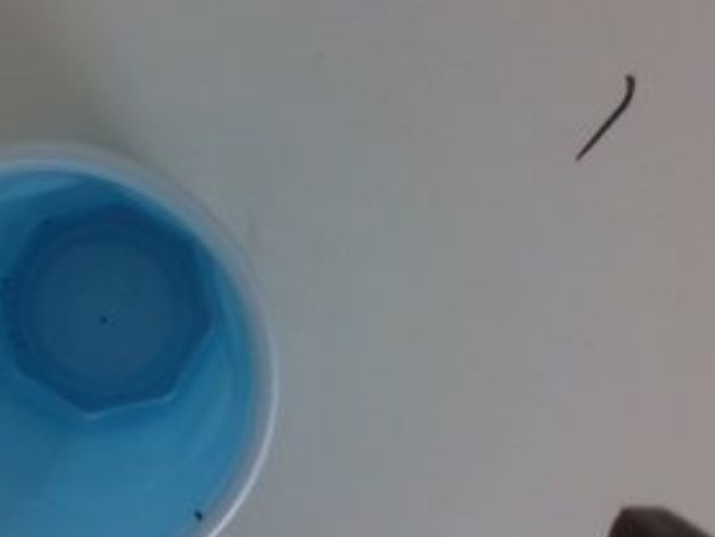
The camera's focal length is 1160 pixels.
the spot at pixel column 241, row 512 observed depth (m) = 0.25
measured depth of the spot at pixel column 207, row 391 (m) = 0.25
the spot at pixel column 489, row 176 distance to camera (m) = 0.25
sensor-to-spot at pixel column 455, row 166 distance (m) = 0.25
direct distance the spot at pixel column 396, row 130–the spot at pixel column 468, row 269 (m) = 0.03
